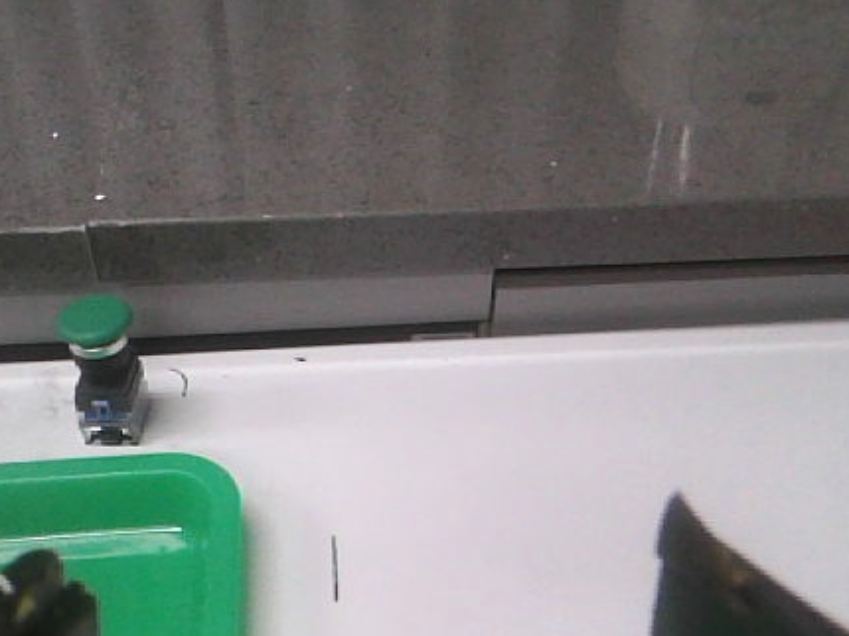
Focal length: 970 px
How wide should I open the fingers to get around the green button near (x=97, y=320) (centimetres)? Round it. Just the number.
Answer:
4
